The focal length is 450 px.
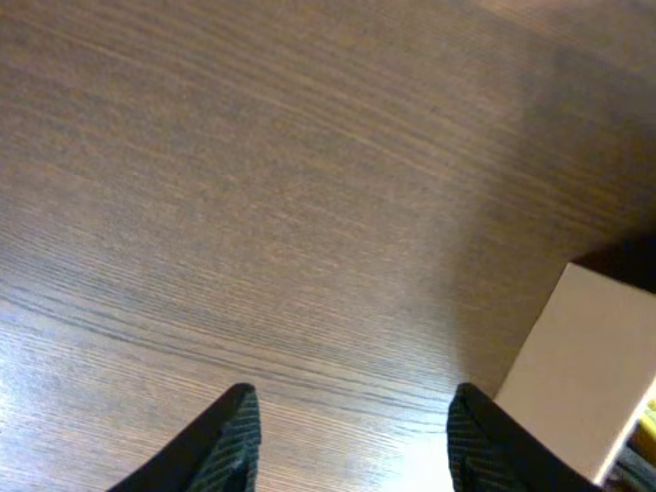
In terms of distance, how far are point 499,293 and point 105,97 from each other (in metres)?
0.270

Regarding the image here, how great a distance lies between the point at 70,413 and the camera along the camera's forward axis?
0.972ft

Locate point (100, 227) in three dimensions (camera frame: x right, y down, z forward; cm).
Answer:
(-13.6, -1.1, 27.6)

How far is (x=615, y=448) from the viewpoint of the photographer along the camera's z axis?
20.1 centimetres

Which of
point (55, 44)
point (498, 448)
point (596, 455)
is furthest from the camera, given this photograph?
point (55, 44)

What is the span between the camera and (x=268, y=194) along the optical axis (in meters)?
0.275

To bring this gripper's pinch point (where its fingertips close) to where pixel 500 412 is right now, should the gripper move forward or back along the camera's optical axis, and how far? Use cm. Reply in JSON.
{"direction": "back", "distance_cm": 2.0}

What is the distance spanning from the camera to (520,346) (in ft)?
0.980

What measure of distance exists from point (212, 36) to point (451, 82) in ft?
0.469

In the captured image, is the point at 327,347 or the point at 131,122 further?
the point at 327,347

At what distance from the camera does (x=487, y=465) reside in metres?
0.068

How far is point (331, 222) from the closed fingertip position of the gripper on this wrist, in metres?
0.191

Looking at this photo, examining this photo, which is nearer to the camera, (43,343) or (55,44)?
(55,44)

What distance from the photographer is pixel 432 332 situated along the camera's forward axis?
295 millimetres

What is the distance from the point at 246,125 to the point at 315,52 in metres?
0.058

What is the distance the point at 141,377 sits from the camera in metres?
0.294

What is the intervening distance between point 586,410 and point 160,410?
25.9 centimetres

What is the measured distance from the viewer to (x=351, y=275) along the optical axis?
0.286 meters

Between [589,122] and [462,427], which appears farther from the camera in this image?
[589,122]

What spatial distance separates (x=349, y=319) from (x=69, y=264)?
174 millimetres

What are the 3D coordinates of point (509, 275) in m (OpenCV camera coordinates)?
(0.122, 0.020, 0.289)

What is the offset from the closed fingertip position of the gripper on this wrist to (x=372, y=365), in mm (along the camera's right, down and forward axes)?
(24, 47, 203)

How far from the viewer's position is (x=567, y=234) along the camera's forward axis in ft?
0.936

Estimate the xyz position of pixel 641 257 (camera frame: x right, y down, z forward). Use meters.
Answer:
(0.218, 0.008, 0.290)

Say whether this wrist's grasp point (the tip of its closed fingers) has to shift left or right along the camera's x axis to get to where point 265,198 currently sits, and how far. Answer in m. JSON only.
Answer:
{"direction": "left", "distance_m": 0.044}

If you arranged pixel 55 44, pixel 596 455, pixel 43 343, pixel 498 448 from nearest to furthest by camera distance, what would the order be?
pixel 498 448 < pixel 596 455 < pixel 55 44 < pixel 43 343

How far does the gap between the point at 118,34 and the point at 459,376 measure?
0.299m
